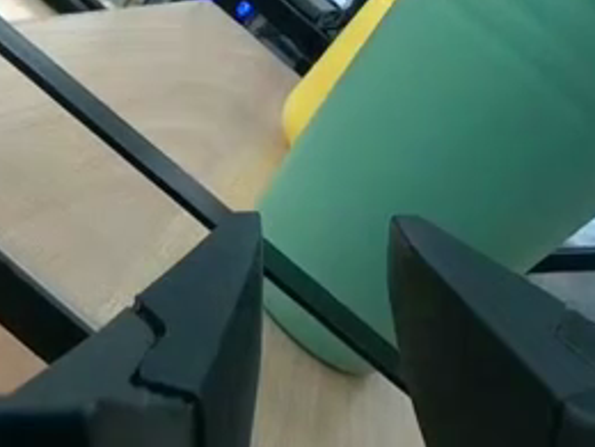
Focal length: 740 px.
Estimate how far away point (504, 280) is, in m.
0.08
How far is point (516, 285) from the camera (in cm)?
8.0
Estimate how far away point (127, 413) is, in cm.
3.9
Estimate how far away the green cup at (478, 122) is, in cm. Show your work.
Physical size ~ 7.1 cm
Endpoints: (374, 36), (592, 218)
Size in the image = sqrt((592 - 374)**2 + (218 - 36)**2) = 284 px
Depth = focal length * physical size / size in the image = 740 * 7.1 / 284 = 18.5 cm
